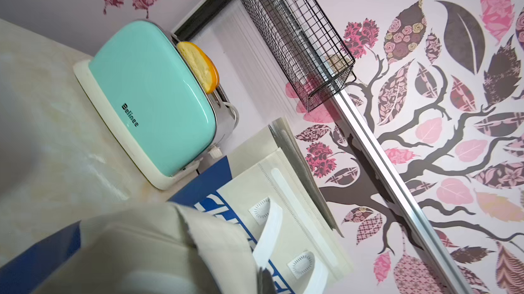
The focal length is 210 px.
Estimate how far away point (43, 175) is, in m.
0.28
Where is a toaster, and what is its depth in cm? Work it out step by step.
Pixel: (169, 123)
Edge pixels: (114, 136), (193, 75)
Size in the image = sqrt((193 - 114)**2 + (136 - 75)**2) = 100 px
Physical size ~ 18.5 cm
Distance = focal length * physical size / size in the image = 210 * 18.5 / 100 = 38.9 cm
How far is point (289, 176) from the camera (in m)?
0.25
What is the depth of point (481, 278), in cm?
46.3
